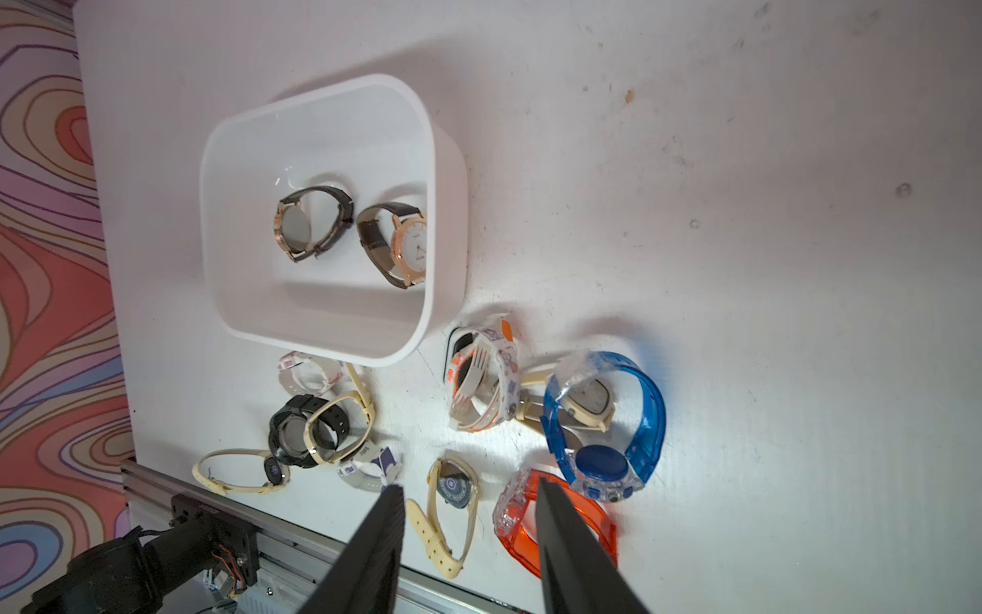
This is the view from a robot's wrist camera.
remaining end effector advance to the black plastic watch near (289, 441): 17.7 centimeters
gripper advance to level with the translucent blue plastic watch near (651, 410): 9.3 centimeters
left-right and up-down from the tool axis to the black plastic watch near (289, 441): 18.4 centimeters to the left and 16.8 centimeters down
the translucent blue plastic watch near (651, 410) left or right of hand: right
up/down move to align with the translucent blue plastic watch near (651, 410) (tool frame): 5.2 centimeters down
